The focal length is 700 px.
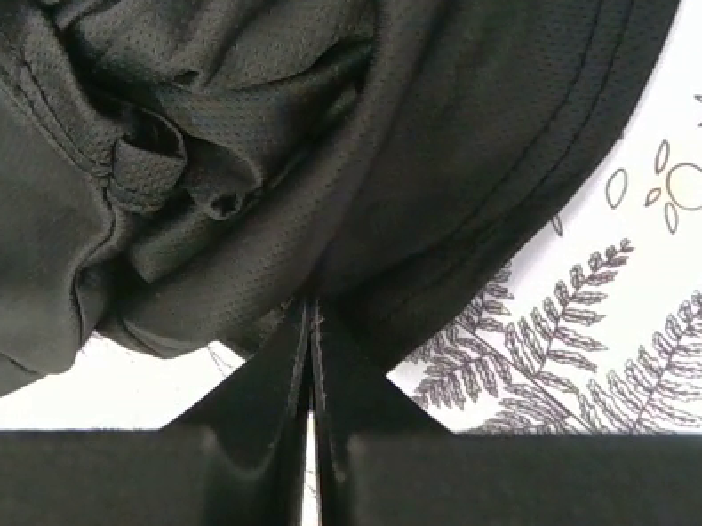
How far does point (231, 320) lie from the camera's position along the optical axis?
0.453ft

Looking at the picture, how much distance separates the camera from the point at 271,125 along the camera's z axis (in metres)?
0.12

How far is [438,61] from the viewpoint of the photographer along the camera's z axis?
0.11 metres

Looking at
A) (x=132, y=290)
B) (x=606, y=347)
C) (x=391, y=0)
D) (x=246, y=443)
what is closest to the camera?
(x=246, y=443)

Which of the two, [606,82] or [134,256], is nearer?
[606,82]

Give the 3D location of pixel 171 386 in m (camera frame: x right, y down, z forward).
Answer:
(-0.049, 0.033, 0.189)

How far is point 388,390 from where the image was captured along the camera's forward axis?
0.10m

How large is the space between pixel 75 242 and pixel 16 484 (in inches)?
4.59

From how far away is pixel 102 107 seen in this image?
11.8 centimetres

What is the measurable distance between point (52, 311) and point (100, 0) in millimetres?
76

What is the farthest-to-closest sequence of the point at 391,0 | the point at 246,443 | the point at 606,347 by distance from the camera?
the point at 606,347
the point at 391,0
the point at 246,443

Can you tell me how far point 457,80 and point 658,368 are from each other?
0.210 ft

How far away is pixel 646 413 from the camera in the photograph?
0.441ft

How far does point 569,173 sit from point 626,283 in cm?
2.3

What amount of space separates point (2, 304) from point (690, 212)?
0.485ft

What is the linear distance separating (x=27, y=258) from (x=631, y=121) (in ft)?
0.41

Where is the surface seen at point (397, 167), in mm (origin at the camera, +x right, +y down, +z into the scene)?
(8, -17, 123)

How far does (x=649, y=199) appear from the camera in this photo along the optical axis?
0.388 ft

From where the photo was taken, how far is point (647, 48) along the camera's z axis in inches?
4.22

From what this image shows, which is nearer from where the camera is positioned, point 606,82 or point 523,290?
point 606,82

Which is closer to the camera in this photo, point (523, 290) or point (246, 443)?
point (246, 443)

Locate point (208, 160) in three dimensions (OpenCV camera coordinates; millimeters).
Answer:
(-26, -19, 125)

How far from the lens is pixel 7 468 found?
3.3cm
